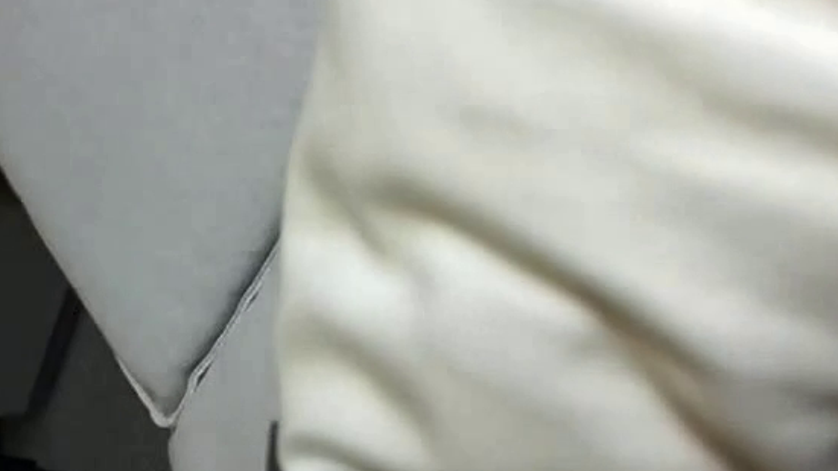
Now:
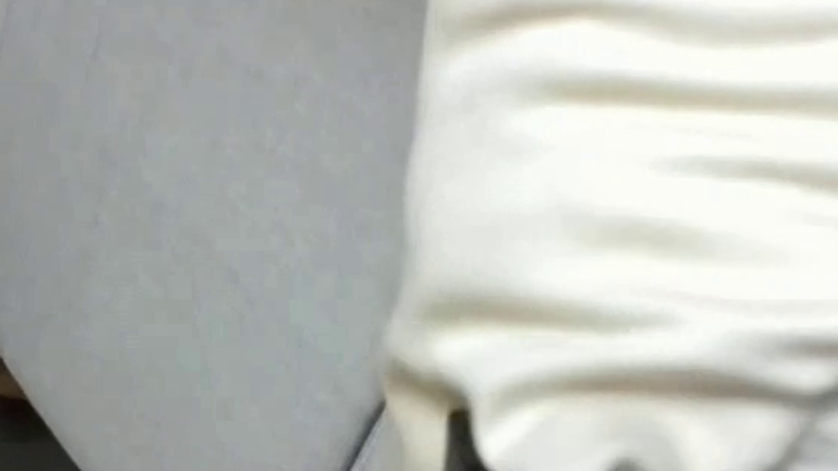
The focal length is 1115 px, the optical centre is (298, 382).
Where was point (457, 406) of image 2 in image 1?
moved
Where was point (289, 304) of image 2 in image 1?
[250, 2]
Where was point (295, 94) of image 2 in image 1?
out of view
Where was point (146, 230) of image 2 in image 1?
out of view
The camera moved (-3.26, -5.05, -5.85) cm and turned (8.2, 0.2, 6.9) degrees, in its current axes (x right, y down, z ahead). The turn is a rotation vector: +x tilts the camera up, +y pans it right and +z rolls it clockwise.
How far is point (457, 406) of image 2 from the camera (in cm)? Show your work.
Match in image 1: it moved, so can't triangulate
Estimated depth: about 16.3 cm
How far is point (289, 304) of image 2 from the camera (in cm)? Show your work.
Match in image 1: (250, 2)
Lens distortion: small
Without the rotation = (250, 2) rotated by (-8.2, -0.2, -6.9) degrees = (214, 181)
Disparity in y = 181 - 304 = -123 px
Pixels from centre = 181 - 382 = -201 px
Depth = (focal length * move down - pixels from centre * move ahead) / disparity = (1115 * (-5.05) - (-201) * (-5.85)) / (-123) = (-5630.75 - 1175.85) / (-123) = -6806.6 / (-123) = 55.3 cm
